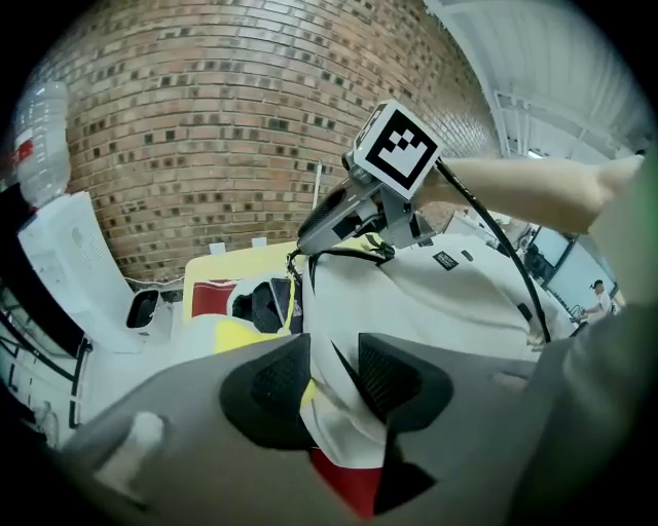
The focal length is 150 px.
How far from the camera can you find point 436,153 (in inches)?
4.18

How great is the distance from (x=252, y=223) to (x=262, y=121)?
0.520 m

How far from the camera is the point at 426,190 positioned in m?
0.161

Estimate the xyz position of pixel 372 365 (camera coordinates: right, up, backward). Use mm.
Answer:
(24, -62, -78)

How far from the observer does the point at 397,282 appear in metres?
0.253

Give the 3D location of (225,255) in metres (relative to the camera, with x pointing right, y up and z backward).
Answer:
(-0.212, 0.007, -0.276)

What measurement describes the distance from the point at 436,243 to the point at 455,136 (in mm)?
1726

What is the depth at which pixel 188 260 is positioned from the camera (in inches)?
28.35

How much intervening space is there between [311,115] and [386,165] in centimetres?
79.6

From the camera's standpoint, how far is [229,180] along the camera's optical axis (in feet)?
2.024

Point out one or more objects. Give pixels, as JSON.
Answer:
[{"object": "black zip track", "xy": [355, 256]}]

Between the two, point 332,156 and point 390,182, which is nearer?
point 390,182

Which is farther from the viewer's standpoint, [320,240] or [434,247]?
[434,247]

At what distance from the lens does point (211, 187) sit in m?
0.589

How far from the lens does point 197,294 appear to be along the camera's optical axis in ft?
0.568

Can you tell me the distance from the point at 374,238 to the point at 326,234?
0.815 feet

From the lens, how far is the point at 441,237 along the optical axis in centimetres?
35.1

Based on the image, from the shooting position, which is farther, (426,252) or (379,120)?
(426,252)
